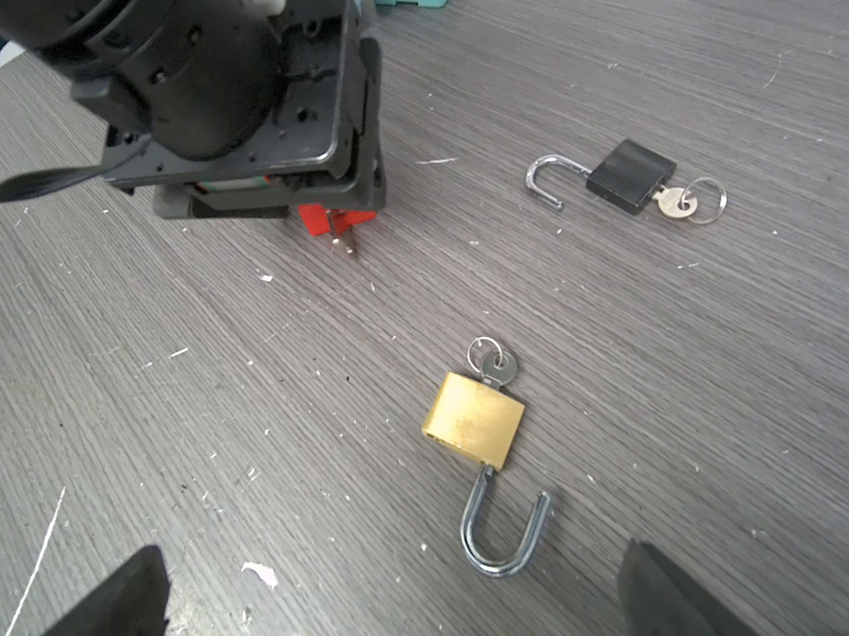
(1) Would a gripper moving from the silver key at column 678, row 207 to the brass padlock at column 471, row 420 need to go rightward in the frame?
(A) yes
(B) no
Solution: (B)
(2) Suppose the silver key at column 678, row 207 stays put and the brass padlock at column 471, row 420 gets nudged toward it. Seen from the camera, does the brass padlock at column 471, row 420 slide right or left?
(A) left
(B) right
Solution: (B)
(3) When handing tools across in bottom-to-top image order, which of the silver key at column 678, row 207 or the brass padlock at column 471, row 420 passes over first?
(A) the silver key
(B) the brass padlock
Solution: (B)
